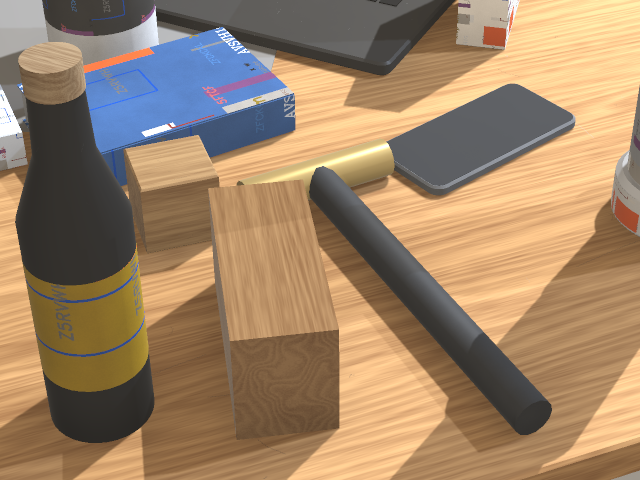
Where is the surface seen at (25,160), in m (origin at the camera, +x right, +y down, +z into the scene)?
(-0.212, -0.057, 0.976)

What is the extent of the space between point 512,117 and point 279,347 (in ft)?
1.187

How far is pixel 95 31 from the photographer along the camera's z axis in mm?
1045

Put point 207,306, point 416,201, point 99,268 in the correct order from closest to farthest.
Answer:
point 99,268, point 207,306, point 416,201

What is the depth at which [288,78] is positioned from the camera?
3.523ft

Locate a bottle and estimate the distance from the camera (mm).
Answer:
(80, 260), 682 mm

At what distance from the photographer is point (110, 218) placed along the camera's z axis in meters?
0.683

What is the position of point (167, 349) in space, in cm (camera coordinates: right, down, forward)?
(-9.3, 6.7, 82.3)

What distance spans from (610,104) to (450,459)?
39.7 centimetres

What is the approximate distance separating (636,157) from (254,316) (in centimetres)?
29.9

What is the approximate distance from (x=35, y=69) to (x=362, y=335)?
0.945ft

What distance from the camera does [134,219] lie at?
92.4 cm

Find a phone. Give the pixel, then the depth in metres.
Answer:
[477, 138], 0.988 metres

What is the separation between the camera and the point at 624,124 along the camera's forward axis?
101.6 centimetres

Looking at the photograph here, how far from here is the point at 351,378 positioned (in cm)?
80.1

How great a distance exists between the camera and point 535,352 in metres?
0.817

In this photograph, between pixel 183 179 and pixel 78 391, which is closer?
pixel 78 391

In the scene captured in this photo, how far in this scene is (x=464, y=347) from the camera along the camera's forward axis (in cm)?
78.8

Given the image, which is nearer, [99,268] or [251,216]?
[99,268]
